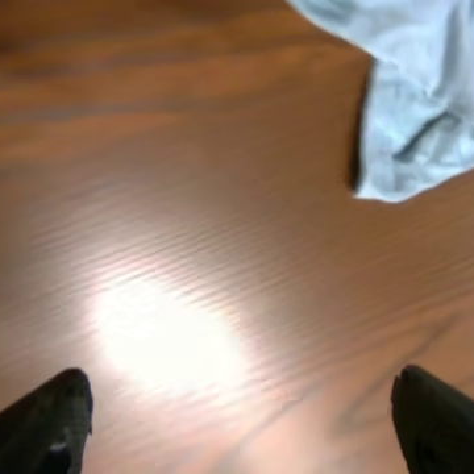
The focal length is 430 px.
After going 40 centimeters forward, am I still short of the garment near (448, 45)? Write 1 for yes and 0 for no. 0
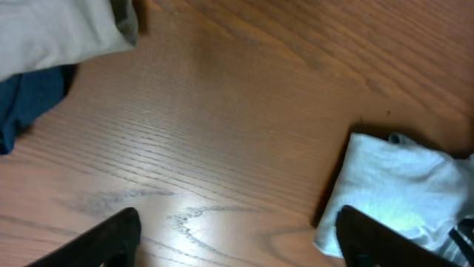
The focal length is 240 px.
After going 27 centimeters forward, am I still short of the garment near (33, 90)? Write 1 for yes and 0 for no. 0
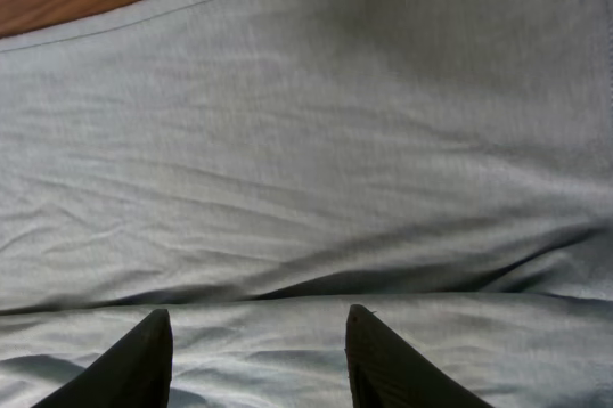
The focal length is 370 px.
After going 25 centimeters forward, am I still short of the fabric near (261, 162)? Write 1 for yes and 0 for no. 0
